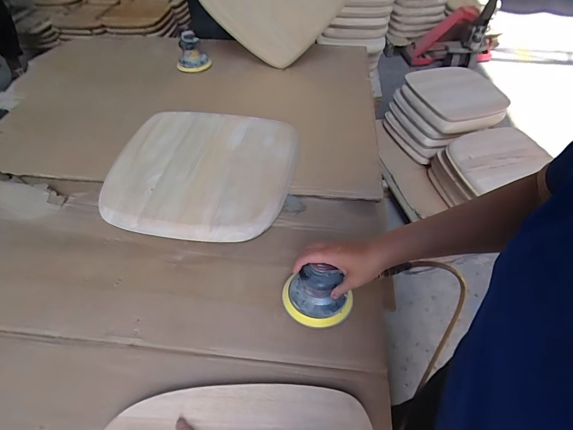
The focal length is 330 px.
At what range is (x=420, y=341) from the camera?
1.33m

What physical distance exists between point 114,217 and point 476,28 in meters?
2.38

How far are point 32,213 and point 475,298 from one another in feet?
5.21

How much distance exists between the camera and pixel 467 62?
92.99 inches

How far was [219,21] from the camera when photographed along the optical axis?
1.07 metres

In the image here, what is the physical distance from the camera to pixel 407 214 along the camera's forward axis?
1.56 metres

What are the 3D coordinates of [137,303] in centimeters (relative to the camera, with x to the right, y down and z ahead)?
(-27.7, 16.5, 61.0)

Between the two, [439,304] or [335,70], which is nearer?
[335,70]

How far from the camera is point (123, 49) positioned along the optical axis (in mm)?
1110

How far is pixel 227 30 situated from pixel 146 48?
27.5 centimetres

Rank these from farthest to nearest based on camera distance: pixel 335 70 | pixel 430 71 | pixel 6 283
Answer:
pixel 430 71, pixel 335 70, pixel 6 283

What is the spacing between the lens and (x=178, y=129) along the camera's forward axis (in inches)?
32.56

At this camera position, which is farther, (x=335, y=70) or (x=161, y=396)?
(x=335, y=70)

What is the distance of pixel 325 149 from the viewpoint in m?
1.33

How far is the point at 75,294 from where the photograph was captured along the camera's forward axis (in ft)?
2.04

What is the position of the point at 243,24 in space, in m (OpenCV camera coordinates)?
(-0.135, -0.599, 1.034)

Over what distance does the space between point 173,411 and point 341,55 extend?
113.8 cm

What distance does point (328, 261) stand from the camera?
1.633 ft

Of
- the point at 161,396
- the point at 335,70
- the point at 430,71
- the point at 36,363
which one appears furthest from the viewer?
the point at 430,71

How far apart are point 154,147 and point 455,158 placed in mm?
1174

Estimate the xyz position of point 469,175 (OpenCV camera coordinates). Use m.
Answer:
(0.742, -0.159, 1.330)

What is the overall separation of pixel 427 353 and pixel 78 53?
67.79 inches

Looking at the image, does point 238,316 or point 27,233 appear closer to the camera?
point 238,316
